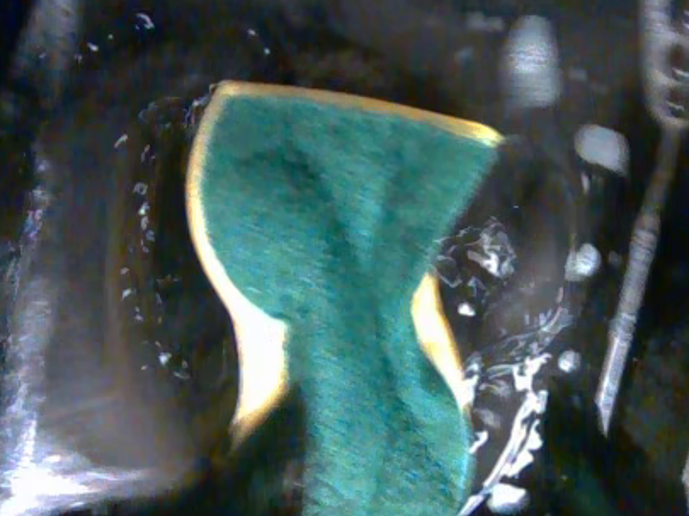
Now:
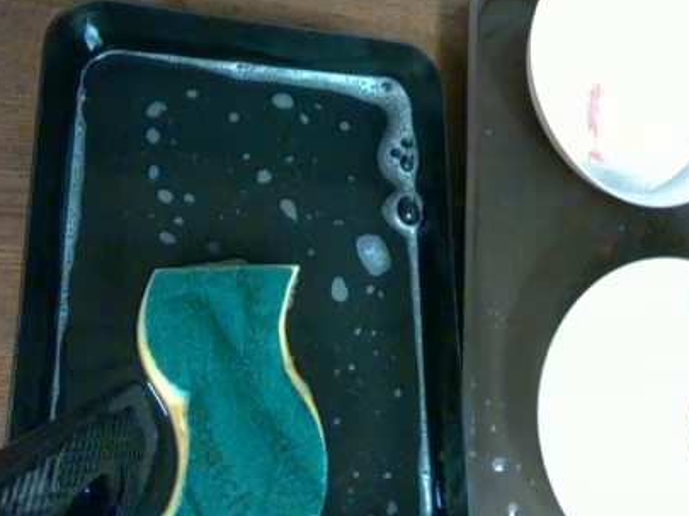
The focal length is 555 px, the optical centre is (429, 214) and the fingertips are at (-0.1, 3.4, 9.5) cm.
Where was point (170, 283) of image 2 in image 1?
[252, 125]
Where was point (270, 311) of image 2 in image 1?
[425, 220]
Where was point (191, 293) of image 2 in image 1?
[290, 148]
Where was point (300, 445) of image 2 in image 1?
[429, 427]
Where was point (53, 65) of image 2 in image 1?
out of view
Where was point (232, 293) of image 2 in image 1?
[367, 168]
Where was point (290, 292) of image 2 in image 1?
[467, 191]
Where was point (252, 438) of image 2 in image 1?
[365, 416]
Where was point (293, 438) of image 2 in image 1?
[418, 415]
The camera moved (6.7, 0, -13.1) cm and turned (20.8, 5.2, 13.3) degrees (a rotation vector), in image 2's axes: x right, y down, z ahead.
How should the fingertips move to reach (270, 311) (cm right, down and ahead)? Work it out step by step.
Same point in image 1: (425, 220)
Lens distortion: small
Without the rotation = (425, 220) rotated by (-20.8, -5.2, -13.3) degrees = (399, 437)
Disparity in x = 399 − 270 = 129 px
Pixels from centre = 399 − 429 = -30 px
Depth = (focal length × move right − pixels from centre × move ahead) / disparity = (555 × 6.7 − (-30) × (-13.1)) / 129 = (3718.5 − 393) / 129 = 3325.5 / 129 = 25.8 cm
Right of the camera = (x − centre x) × depth / focal length = (270 − 429) × 25.8 / 555 = -7.4 cm
Down from the camera = (y − centre y) × depth / focal length = (311 − 214) × 25.8 / 555 = 4.5 cm
Offset = (right, down, depth) − fingertips = (-7.4, 4.5, 25.8) − (-0.1, 3.4, 9.5) = (-7.3, 1.1, 16.3) cm
Between the fingers? no
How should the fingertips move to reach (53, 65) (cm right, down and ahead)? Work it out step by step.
Same point in image 1: out of view, so can't triangulate
Estimated depth ≈ 25.2 cm
Right of the camera ≈ -17.3 cm
Down from the camera ≈ -6.9 cm
Offset = (right, down, depth) − fingertips = (-17.3, -6.9, 25.2) − (-0.1, 3.4, 9.5) = (-17.2, -10.3, 15.7) cm
Between the fingers? no
